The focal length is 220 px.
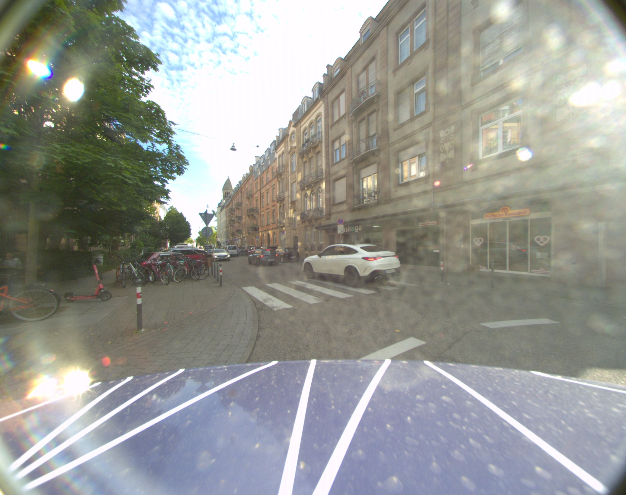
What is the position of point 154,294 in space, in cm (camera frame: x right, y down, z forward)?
(-572, 159, 789)

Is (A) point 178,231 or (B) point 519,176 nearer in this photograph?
(B) point 519,176

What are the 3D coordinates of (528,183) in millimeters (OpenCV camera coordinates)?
(7971, -2477, 8181)

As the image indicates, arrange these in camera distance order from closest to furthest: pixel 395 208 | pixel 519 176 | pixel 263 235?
pixel 519 176
pixel 395 208
pixel 263 235

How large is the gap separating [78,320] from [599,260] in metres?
14.3

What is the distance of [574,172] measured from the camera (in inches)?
282

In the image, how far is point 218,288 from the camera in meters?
9.36

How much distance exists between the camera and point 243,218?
53.6 metres

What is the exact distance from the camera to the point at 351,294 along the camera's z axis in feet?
24.3

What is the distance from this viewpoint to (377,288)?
27.2 ft

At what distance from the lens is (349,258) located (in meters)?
8.21

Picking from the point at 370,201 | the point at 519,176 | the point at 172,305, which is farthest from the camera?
the point at 370,201

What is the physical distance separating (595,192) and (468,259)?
4.62 meters

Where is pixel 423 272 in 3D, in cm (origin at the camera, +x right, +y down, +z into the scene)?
(578, 120, 1164)

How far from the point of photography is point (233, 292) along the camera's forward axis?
864 cm

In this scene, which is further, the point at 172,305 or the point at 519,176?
the point at 519,176

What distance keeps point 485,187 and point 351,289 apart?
7.29 metres

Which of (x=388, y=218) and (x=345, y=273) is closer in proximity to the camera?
(x=345, y=273)

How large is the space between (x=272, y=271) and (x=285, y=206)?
51.0 feet

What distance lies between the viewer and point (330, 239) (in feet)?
66.3

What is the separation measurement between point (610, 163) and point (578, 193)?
4.72ft

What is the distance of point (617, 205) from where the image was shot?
6.54 metres

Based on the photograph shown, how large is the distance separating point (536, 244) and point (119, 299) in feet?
48.7
